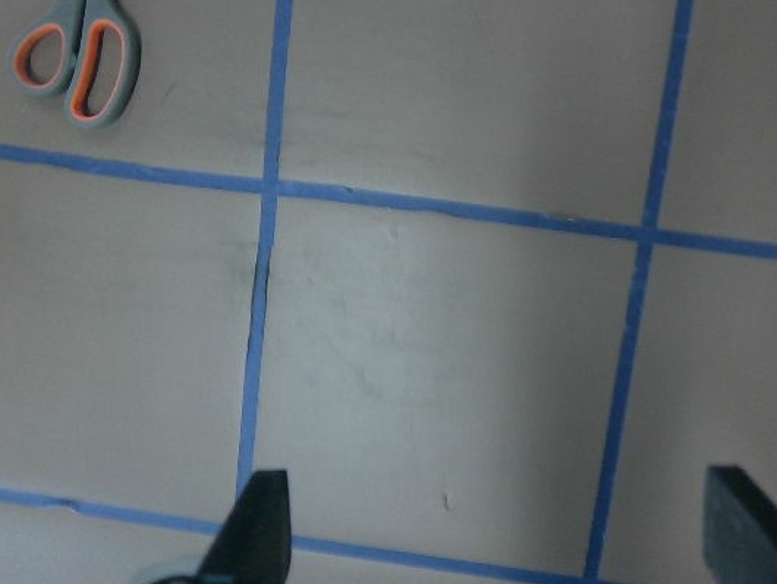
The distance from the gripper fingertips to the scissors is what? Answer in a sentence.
The gap from the gripper tips to the scissors is around 404 mm.
